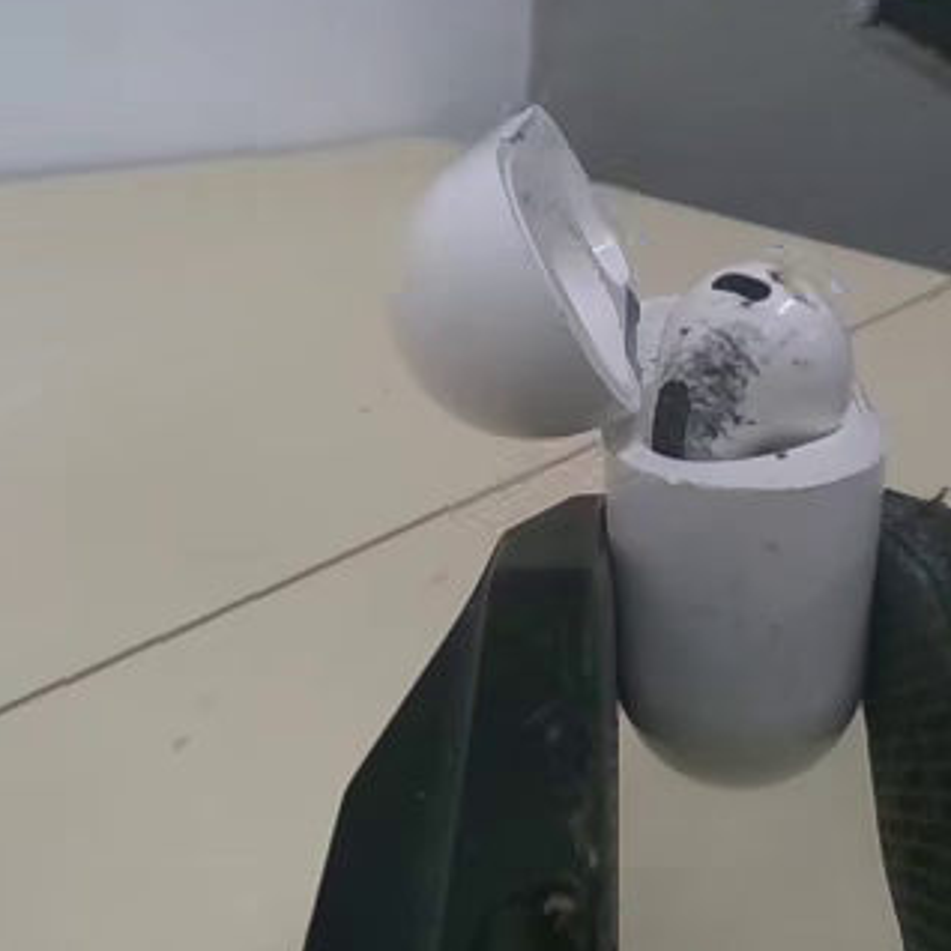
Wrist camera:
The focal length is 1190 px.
* **the white lid_width:** 1.7 cm.
* **the white lid distance from viewpoint:** 7.5 cm.
